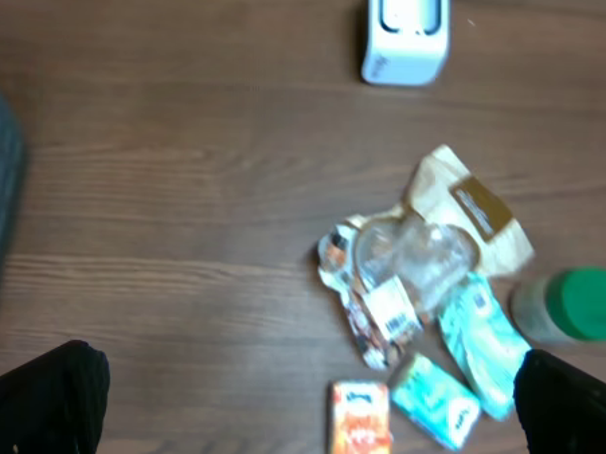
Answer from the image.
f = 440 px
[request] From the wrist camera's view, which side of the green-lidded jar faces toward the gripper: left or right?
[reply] Left
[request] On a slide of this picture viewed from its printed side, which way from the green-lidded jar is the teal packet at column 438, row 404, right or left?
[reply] Left
